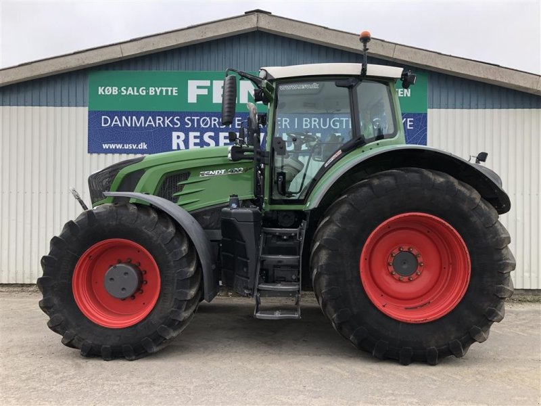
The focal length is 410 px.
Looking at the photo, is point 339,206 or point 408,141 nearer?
point 339,206

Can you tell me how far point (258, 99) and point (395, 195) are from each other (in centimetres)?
162

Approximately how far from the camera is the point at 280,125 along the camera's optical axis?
3.97 meters

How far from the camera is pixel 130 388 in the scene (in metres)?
2.90

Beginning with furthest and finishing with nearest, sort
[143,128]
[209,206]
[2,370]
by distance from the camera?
[143,128], [209,206], [2,370]

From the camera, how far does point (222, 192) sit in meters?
4.13

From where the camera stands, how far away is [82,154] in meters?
6.52

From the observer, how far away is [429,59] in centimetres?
622

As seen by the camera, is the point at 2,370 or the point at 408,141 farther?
the point at 408,141

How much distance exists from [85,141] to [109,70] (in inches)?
46.9

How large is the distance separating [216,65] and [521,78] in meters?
4.65

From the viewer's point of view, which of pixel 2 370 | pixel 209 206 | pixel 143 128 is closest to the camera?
pixel 2 370

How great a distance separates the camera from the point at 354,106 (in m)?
3.87

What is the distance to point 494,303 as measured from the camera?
3293mm

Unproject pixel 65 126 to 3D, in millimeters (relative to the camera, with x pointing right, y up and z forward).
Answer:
(-3287, 1229, 6543)

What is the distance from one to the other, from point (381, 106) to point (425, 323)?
2022 mm

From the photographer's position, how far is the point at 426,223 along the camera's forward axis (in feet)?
11.5

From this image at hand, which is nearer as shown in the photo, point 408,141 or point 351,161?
point 351,161

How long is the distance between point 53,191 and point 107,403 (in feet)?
15.6

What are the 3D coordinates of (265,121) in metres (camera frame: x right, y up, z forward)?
(-0.05, 0.86, 4.34)

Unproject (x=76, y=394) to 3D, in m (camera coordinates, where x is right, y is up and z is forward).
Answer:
(-1.34, -1.32, 2.81)

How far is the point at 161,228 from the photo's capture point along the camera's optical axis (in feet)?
11.5

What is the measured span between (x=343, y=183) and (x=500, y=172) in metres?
3.88
